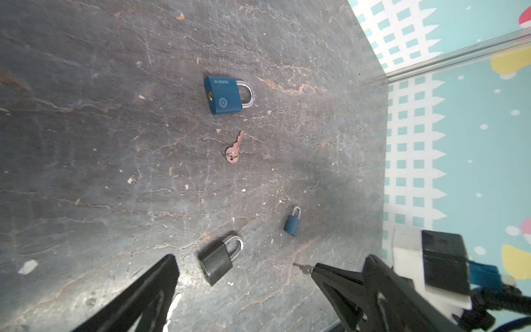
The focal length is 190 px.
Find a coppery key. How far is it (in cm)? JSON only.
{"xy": [235, 145], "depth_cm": 23.0}
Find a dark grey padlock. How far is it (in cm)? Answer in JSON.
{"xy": [218, 263], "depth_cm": 19.8}
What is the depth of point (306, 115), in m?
0.337
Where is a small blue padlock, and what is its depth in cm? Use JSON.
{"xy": [291, 224], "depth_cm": 28.6}
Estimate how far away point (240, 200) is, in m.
0.235
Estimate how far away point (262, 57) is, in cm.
26.7
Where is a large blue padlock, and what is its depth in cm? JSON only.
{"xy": [224, 96], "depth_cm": 20.6}
